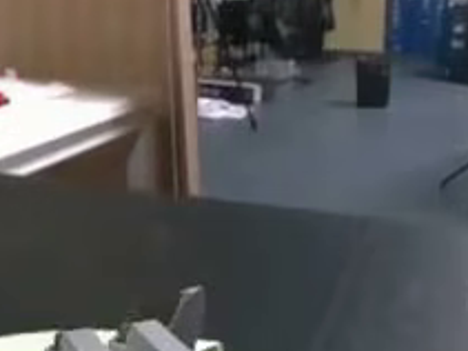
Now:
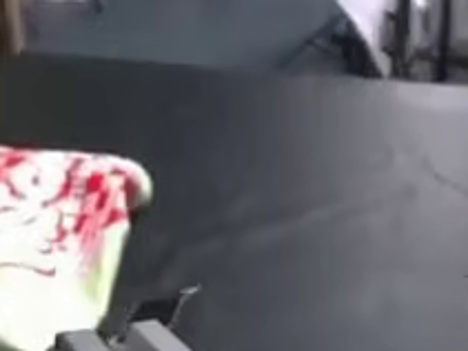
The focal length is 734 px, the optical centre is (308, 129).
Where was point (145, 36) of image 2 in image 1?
[300, 155]
